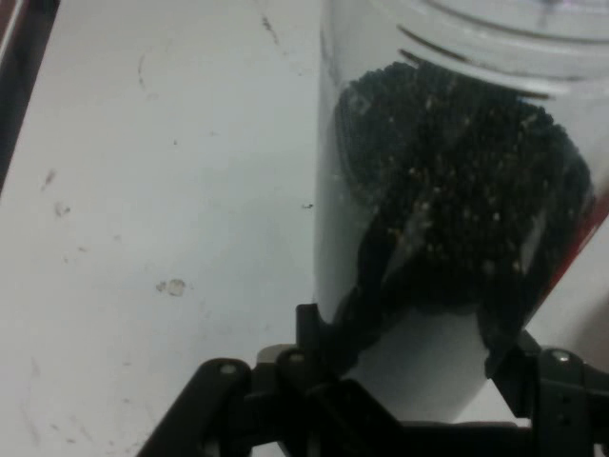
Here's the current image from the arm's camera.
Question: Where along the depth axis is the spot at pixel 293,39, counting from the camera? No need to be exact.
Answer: 19 in or so.

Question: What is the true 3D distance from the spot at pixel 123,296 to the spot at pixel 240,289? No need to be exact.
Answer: That's roughly 3 in.

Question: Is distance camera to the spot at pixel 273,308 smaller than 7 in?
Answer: no

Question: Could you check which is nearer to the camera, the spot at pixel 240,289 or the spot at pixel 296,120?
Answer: The spot at pixel 240,289 is nearer the lens.

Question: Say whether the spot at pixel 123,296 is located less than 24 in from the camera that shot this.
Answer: yes

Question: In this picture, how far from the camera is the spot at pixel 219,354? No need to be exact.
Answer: Approximately 14 in.

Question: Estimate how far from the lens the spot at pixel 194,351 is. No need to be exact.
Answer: The depth is 14 in.

